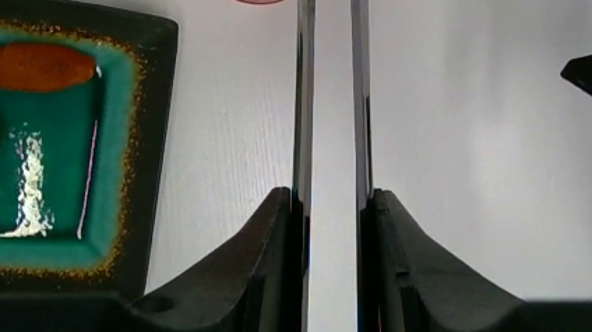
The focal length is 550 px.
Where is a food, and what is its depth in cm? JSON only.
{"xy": [17, 66], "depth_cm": 34.3}
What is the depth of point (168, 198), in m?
0.401
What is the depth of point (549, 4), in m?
0.499
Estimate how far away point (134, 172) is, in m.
0.377
